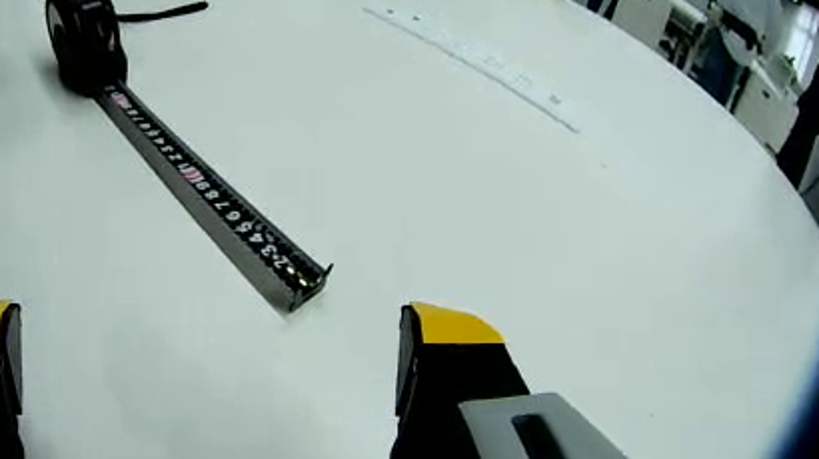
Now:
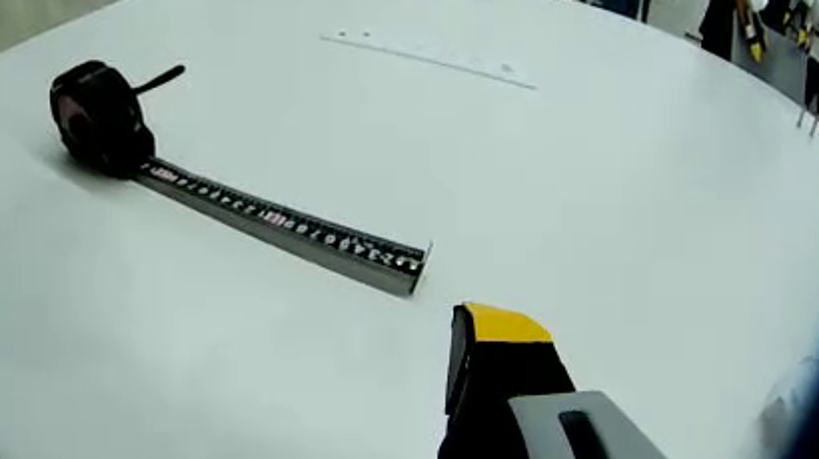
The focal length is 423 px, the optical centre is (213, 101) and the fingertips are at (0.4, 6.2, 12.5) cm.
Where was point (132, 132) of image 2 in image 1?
[103, 53]
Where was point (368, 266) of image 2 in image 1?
[256, 260]
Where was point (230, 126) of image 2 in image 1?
[216, 72]
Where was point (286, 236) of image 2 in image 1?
[193, 196]
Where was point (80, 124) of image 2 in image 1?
[59, 34]
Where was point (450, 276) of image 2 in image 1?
[348, 309]
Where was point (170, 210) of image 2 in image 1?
[109, 135]
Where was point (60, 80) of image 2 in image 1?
out of view
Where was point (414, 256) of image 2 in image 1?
[309, 271]
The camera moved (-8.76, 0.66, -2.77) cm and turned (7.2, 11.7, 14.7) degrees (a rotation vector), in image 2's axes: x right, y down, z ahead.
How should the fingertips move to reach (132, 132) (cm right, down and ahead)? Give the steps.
In image 1: (103, 53)
Lens distortion: small
Corrected for the turn = (103, 53) rotated by (-7.2, -11.7, -14.7) degrees = (3, 148)
Shift in x = 3 - 132 = -129 px
Pixels from centre = 3 - 213 = -210 px
Depth = (focal length × move right - pixels from centre × move ahead) / shift = (423 × (-8.76) - (-210) × (-2.77)) / (-129) = (-3705.48 - 581.7) / (-129) = -4287.18 / (-129) = 33.2 cm
Right of the camera = (x - centre x) × depth / focal length = (132 - 213) × 33.2 / 423 = -6.4 cm
Down from the camera = (y - centre y) × depth / focal length = (132 - 101) × 33.2 / 423 = 2.4 cm
Offset = (right, down, depth) - fingertips = (-6.4, 2.4, 33.2) - (0.4, 6.2, 12.5) = (-6.8, -3.8, 20.7) cm
Between the fingers? no
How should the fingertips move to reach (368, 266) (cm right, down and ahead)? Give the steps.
In image 1: (256, 260)
Lens distortion: too large to triangulate
Estimated depth ≈ 22.4 cm
Right of the camera ≈ 9.1 cm
Down from the camera ≈ 9.7 cm
Offset = (right, down, depth) - fingertips = (9.1, 9.7, 22.4) - (0.4, 6.2, 12.5) = (8.7, 3.5, 9.9) cm
Between the fingers? no
